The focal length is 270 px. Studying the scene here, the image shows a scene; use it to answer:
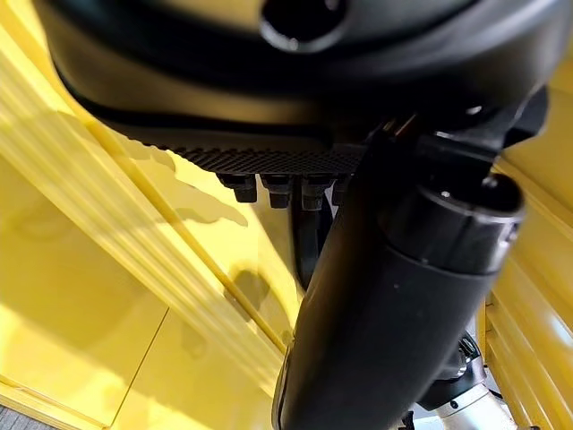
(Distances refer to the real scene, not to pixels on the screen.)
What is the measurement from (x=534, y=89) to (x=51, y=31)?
0.090 m

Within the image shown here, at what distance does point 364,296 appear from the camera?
64 millimetres

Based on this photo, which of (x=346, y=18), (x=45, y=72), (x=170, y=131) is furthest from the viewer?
(x=45, y=72)

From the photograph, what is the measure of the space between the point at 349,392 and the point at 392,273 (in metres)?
0.044

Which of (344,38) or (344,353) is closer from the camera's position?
(344,38)

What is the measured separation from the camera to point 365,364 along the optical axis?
74 millimetres

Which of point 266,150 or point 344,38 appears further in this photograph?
point 266,150

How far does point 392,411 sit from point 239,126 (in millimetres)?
89

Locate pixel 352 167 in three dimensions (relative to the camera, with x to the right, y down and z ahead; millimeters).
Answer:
(16, -18, 84)

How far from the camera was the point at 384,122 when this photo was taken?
57 millimetres

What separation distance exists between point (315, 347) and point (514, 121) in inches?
2.85

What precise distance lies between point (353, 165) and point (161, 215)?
4.54 inches

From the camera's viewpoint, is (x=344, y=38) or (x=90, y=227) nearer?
(x=344, y=38)

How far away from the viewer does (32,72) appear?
0.112 m

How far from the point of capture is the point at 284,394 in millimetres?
104

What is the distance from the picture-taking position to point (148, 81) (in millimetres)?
51

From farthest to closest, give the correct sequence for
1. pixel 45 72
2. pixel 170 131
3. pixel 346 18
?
pixel 45 72, pixel 170 131, pixel 346 18

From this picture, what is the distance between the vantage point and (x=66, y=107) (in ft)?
0.397

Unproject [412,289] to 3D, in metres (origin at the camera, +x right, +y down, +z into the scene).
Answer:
(0.026, 0.015, 0.063)

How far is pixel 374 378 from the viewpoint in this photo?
76mm

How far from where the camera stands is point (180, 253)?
160mm

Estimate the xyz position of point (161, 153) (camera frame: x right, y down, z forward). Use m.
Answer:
(-0.078, -0.041, 0.154)

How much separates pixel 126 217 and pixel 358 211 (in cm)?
13.2
